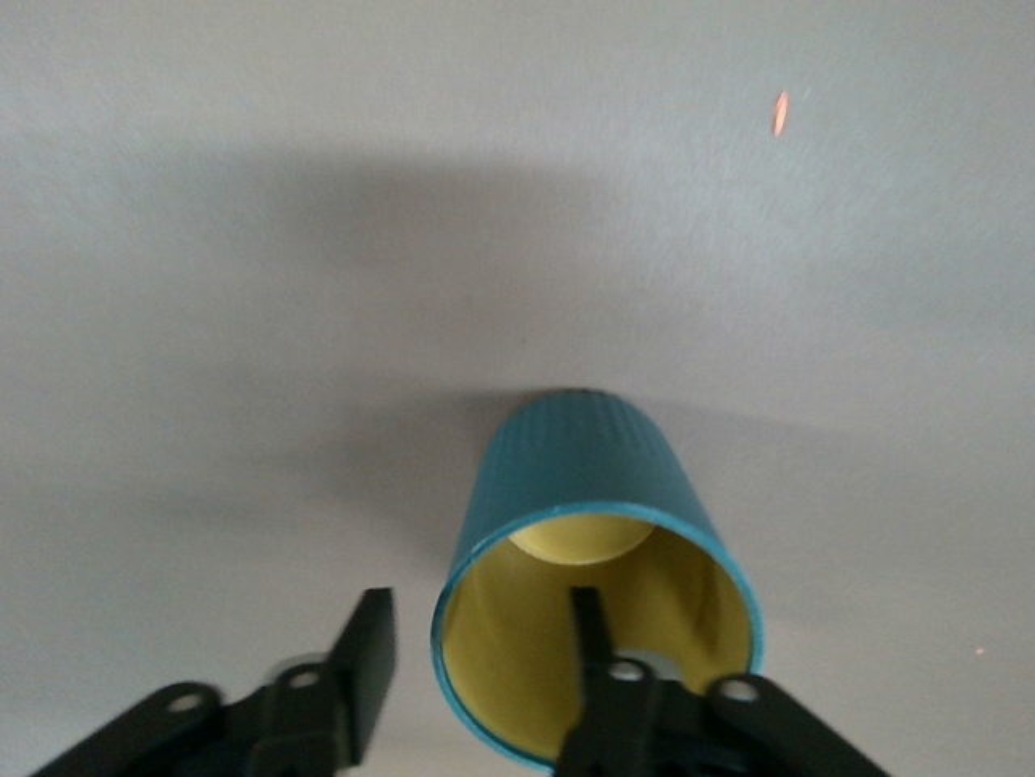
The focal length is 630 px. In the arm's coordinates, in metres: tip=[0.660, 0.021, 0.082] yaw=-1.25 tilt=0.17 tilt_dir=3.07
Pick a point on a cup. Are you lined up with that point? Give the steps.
Cup: pixel (582, 470)
Going straight down, the gripper lands at: (502, 500)
Offset right in the picture ≈ 0.027 m
Offset up in the picture ≈ 0.040 m
Picture right, in the arm's axes = (cos(yaw), sin(yaw)) = (cos(-1.25), sin(-1.25)) = (0.315, -0.949)
Picture up, in the arm's axes = (-sin(yaw), cos(yaw)) = (0.949, 0.315)
Move = offset right × picture right + offset up × picture up = 0.027 × (0.315, -0.949) + 0.040 × (0.949, 0.315) = (0.046, -0.013) m
Goal = tip + move = (0.660, 0.021) + (0.046, -0.013) = (0.706, 0.008) m
Length of the move = √(0.046² + (-0.013)²) = 0.048 m
Lined up (within 0.02 m)? 0.048 ≥ 0.02, so no
